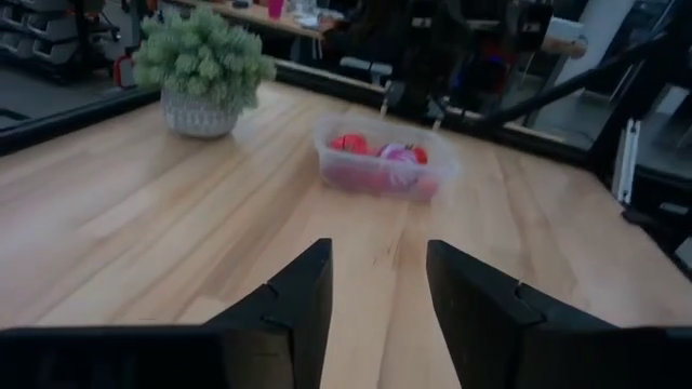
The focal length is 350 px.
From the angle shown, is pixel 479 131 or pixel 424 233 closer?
pixel 424 233

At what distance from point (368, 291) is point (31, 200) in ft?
0.955

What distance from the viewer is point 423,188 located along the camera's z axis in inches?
16.28

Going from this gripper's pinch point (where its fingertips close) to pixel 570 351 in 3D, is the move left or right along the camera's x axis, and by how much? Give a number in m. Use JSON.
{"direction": "right", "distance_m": 0.020}

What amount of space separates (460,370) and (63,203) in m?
0.344

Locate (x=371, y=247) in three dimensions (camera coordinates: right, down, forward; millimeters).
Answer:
(22, 47, 333)

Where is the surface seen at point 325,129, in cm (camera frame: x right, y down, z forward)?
(-2.9, -8.9, 45.4)

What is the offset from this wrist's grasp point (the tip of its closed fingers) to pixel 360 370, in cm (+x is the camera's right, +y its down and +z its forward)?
(-0.2, 9.2, 11.6)

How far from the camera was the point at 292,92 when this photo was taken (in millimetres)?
685

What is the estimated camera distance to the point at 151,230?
290mm

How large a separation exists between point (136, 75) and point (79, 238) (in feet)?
0.690

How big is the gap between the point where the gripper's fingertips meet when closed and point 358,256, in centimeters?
21.1

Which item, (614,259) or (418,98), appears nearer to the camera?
(614,259)

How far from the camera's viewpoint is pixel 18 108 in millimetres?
2131

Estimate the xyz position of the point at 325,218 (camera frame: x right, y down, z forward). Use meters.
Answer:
(-0.023, 0.021, 0.356)

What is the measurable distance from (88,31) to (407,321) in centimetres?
336.8

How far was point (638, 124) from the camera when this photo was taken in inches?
23.72

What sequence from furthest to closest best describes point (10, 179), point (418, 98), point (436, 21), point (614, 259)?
1. point (418, 98)
2. point (436, 21)
3. point (614, 259)
4. point (10, 179)

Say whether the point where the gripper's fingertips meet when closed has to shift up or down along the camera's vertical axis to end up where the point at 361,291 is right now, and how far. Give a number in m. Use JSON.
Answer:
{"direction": "down", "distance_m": 0.056}

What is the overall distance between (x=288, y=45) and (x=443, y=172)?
2.079 m

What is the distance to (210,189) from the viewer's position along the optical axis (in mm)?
355

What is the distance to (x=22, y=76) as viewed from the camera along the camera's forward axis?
99.00 inches

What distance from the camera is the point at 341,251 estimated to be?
31.9cm

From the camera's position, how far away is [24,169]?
0.322 meters

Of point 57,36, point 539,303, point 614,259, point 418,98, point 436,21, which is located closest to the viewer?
point 539,303

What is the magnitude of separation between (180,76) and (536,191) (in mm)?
506

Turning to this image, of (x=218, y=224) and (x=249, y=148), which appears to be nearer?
(x=218, y=224)
